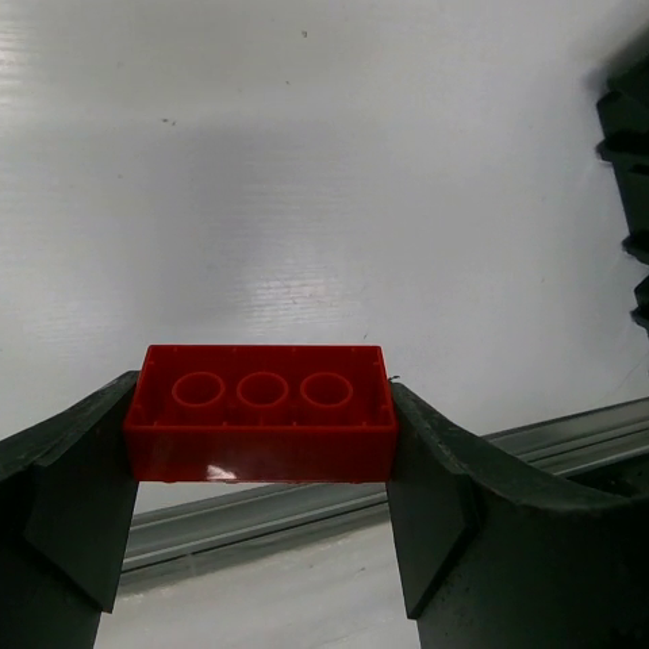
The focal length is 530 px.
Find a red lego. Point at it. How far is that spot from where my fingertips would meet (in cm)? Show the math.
Where the fingertips would meet: at (263, 388), depth ≈ 14.9 cm
Red lego: at (223, 413), depth ≈ 12.5 cm
Forward = object depth - fingertip depth = 12.5 - 14.9 = -2.4 cm
Right of the fingertips ≈ -0.8 cm
Down from the fingertips ≈ 0.3 cm
Distance = √(forward² + right² + down²) = √((-2.4)² + (-0.8)² + 0.3²) = 2.5 cm
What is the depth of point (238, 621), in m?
0.42
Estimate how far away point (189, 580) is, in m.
0.38
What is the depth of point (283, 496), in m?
0.40
